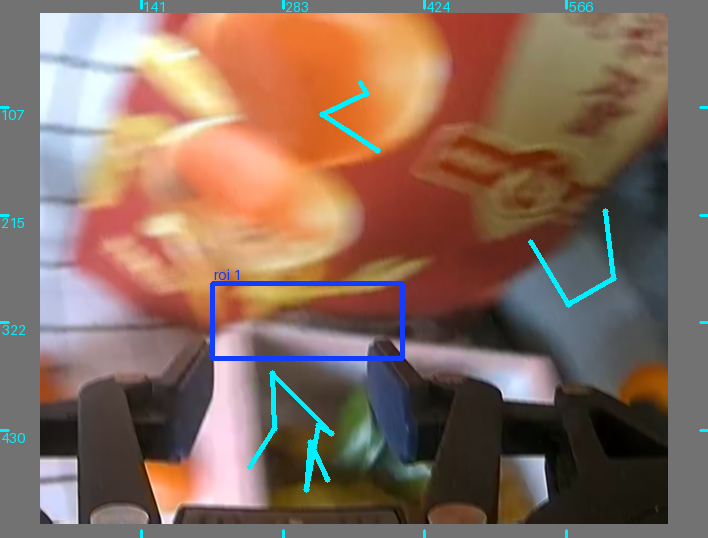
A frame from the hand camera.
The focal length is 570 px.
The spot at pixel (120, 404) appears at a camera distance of 9 centimeters.
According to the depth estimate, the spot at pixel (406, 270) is 26 centimeters from the camera.
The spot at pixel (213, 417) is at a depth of 22 centimeters.
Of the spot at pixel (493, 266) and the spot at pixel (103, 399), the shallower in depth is the spot at pixel (103, 399).
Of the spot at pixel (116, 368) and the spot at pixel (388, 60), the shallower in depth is the spot at pixel (388, 60).
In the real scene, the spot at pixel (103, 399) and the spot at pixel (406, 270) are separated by 19 centimeters, point to point.
